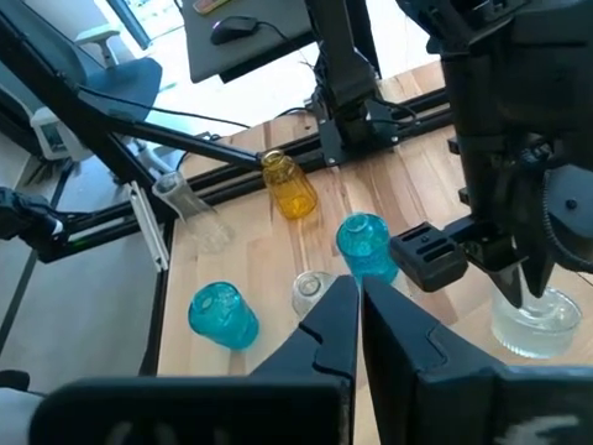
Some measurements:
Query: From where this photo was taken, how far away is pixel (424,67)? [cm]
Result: 75.2
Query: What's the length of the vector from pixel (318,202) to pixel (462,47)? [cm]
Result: 45.6
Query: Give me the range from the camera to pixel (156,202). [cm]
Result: 69.9
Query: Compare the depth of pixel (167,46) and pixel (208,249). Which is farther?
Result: pixel (167,46)
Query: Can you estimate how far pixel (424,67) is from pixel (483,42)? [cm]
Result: 60.8
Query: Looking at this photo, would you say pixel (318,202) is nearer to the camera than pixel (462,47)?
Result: Nope
